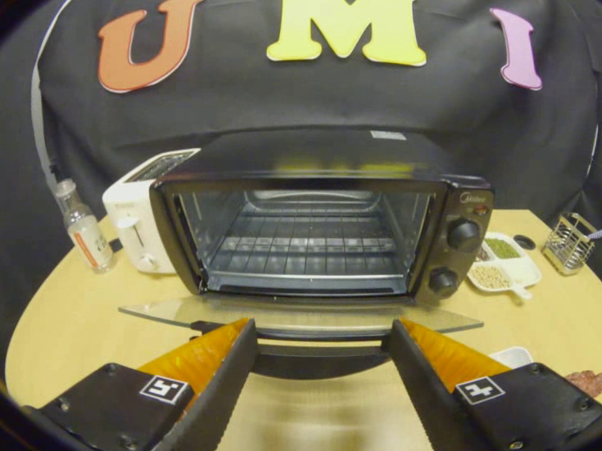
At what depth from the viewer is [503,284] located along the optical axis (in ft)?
1.02

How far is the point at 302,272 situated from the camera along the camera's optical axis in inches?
13.00

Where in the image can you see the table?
(67, 334)

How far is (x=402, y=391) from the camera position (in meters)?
0.20

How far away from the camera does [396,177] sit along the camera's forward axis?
0.702ft

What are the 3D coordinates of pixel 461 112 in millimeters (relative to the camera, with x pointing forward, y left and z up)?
(494, -381, 318)

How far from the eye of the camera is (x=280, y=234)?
0.40 metres

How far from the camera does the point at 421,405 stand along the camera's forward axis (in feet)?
0.25

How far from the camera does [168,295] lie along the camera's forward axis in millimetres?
348

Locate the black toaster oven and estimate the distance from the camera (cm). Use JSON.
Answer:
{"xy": [320, 220], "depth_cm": 43.7}

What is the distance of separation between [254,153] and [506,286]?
1.392 ft

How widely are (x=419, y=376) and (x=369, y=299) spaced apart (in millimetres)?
223

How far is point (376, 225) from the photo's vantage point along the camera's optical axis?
41.2 centimetres

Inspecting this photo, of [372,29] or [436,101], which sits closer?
[372,29]

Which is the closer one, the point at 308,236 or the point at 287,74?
the point at 308,236

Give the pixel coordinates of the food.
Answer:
(588, 381)

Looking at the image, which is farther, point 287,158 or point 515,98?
point 515,98

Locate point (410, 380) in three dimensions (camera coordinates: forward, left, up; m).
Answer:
(0.096, -0.049, -0.085)

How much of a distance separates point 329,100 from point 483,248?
46.5 centimetres

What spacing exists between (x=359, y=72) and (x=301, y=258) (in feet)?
1.53
